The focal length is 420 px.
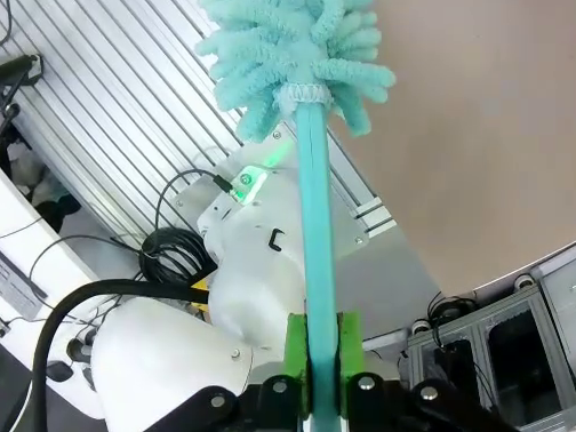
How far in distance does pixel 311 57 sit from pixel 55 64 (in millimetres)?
591

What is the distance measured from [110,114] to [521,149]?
0.553 metres

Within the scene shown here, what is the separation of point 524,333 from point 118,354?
128.5 cm

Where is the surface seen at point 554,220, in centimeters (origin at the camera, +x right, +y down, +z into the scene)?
(30.5, 0.4, 41.1)

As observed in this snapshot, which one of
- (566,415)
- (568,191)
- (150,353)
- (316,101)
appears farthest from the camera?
(566,415)

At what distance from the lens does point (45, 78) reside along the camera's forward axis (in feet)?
1.840

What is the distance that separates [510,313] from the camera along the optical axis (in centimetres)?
121.3

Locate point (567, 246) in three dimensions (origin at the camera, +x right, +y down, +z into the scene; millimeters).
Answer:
(335, 36, 422)

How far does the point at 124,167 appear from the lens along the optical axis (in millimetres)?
623

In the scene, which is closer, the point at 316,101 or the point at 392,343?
the point at 316,101

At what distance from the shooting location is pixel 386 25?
352 millimetres

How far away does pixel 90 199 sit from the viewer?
2.223 ft

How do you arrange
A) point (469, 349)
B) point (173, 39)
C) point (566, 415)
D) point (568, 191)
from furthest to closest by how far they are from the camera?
point (469, 349), point (566, 415), point (173, 39), point (568, 191)

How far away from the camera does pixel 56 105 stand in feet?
1.926

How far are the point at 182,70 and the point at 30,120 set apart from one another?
31.0 cm

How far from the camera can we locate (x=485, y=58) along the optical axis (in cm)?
34.4

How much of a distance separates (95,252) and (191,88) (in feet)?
1.129

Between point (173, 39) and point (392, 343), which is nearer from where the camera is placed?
point (173, 39)

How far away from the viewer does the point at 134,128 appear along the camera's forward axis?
586 millimetres

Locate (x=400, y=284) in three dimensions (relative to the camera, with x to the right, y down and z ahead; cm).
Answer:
(38.8, 23.4, 139.4)

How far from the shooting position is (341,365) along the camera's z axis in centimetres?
11.7

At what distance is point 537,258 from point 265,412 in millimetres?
468
